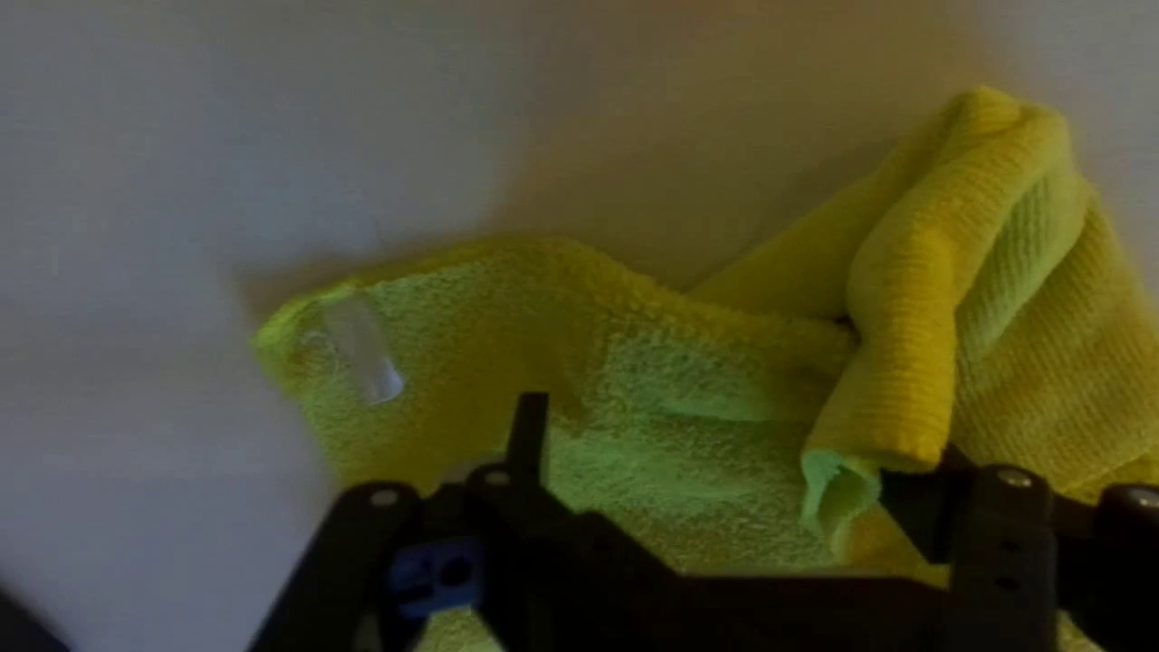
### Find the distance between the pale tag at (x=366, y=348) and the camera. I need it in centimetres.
23.0 centimetres

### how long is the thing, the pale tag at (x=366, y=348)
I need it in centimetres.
3.9 centimetres

